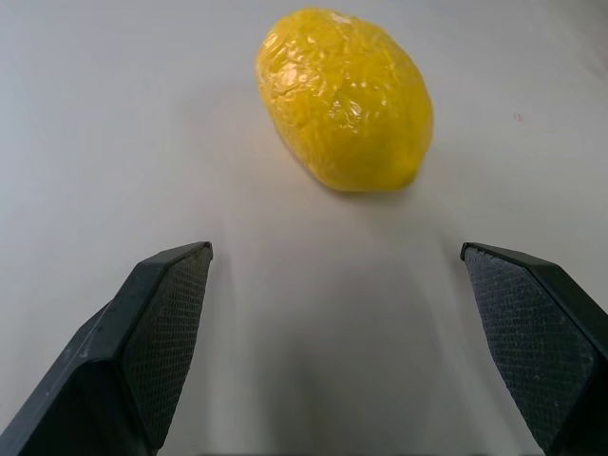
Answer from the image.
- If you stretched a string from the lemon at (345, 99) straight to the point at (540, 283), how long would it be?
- Approximately 0.068 m.
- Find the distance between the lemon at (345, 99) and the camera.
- Approximately 0.106 m.
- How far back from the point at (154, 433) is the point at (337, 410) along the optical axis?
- Approximately 0.027 m.
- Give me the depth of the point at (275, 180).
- Approximately 0.133 m.
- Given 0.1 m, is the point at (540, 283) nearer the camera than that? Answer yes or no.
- Yes.
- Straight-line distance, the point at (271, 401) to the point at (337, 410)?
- Approximately 0.017 m.
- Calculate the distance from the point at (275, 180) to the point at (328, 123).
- Approximately 0.033 m.
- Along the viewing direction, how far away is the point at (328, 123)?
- Approximately 0.108 m.
